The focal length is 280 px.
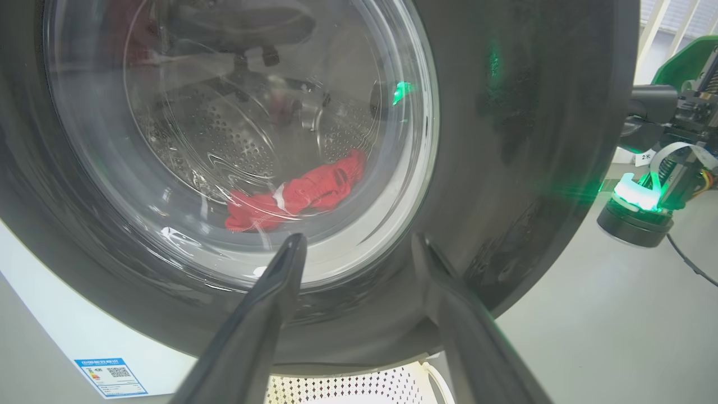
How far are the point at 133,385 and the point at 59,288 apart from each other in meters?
0.225

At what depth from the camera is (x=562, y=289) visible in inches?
29.54

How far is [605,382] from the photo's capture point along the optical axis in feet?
1.718

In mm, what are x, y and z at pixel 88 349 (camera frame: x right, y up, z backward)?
(-381, -184, -358)

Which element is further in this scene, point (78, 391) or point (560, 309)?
point (560, 309)

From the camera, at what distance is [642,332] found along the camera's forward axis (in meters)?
0.627

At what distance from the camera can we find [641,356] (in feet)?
1.882

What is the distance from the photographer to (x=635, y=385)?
1.700 ft

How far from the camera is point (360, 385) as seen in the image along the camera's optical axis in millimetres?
464

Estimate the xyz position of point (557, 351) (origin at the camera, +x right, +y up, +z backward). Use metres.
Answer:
(0.432, -0.295, -0.582)

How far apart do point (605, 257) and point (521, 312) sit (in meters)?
0.476

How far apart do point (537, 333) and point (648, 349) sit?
0.848 ft

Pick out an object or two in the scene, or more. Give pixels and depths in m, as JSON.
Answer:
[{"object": "washing machine", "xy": [63, 323], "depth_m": 0.325}]

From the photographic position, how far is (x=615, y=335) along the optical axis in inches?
24.45

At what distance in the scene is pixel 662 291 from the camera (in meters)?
0.749

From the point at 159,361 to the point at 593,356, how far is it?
83.9 cm

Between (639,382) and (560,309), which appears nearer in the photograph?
(639,382)
